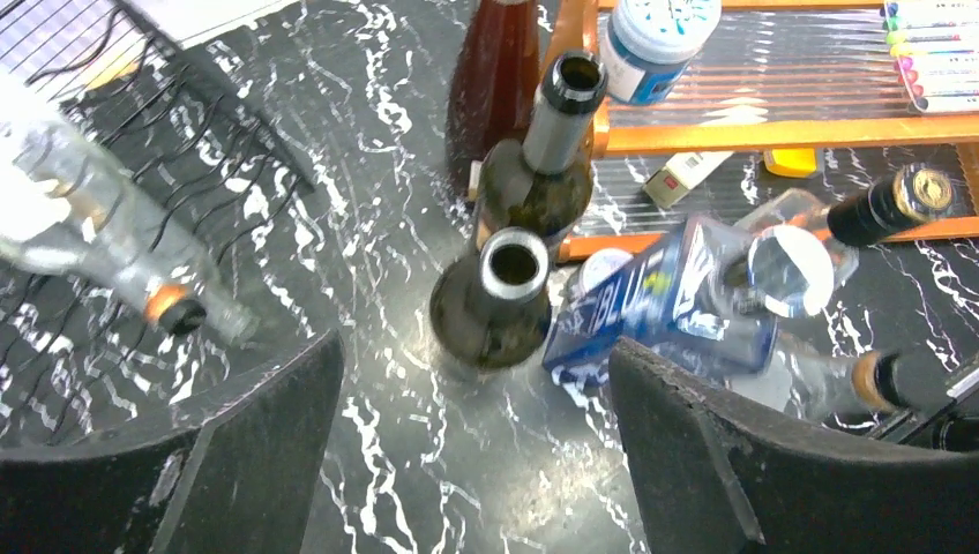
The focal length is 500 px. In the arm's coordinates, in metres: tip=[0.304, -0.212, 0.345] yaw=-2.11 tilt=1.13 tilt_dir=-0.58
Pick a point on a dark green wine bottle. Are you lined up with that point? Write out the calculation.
Dark green wine bottle: pixel (491, 302)
Going straight down, the gripper lands at: (449, 386)
Error right in the picture ≈ 0.012 m
Error up in the picture ≈ 0.025 m
Picture right, in the arm's axes = (cos(yaw), sin(yaw)) = (cos(-2.11), sin(-2.11)) = (-0.513, -0.858)
Picture up, in the arm's axes = (-sin(yaw), cos(yaw)) = (0.858, -0.513)
Move = error right × picture right + error up × picture up = 0.012 × (-0.513, -0.858) + 0.025 × (0.858, -0.513) = (0.015, -0.023) m
Target = tip + move = (0.304, -0.212) + (0.015, -0.023) = (0.319, -0.235) m
Distance to move = √(0.015² + (-0.023)²) = 0.027 m
Lined up (within 0.02 m)? 0.027 ≥ 0.02, so no
